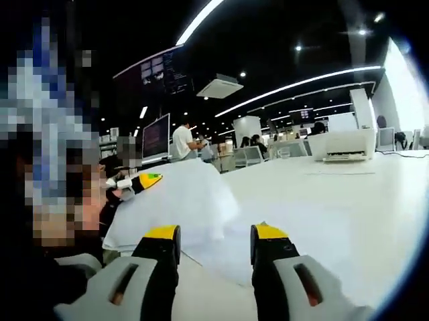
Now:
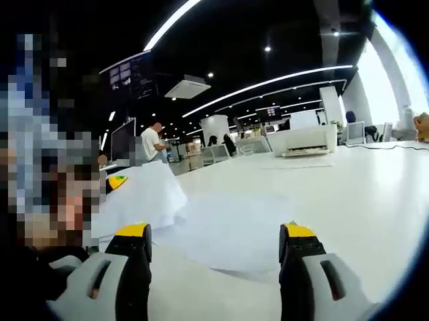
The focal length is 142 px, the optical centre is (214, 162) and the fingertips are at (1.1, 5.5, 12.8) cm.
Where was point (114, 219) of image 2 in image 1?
[142, 223]
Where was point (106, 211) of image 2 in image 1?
[134, 214]
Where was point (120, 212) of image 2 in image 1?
[151, 216]
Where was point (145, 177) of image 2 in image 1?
[182, 175]
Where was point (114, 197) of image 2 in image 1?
[145, 198]
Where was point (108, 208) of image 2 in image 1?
[138, 210]
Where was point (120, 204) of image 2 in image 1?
[152, 207]
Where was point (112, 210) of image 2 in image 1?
[141, 213]
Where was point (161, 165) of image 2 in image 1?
[200, 163]
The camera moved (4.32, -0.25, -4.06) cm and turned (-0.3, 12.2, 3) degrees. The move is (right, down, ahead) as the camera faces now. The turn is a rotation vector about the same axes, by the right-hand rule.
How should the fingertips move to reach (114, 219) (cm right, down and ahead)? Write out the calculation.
Same point in image 1: (142, 223)
Lens distortion: too large to triangulate
Depth ~ 20.3 cm
Right of the camera ~ -19.1 cm
Down from the camera ~ 10.7 cm
From the fingertips = (right, down, depth) - fingertips = (-19.1, 10.7, 20.3) - (1.1, 5.5, 12.8) = (-20.2, 5.2, 7.5) cm
Would closing now pinch that exact spot? no
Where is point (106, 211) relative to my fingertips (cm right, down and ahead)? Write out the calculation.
Same point in image 1: (134, 214)
Lens distortion: too large to triangulate
Depth ~ 21.1 cm
Right of the camera ~ -21.7 cm
Down from the camera ~ 9.9 cm
From the fingertips = (right, down, depth) - fingertips = (-21.7, 9.9, 21.1) - (1.1, 5.5, 12.8) = (-22.8, 4.4, 8.3) cm
Would closing now pinch that exact spot? no
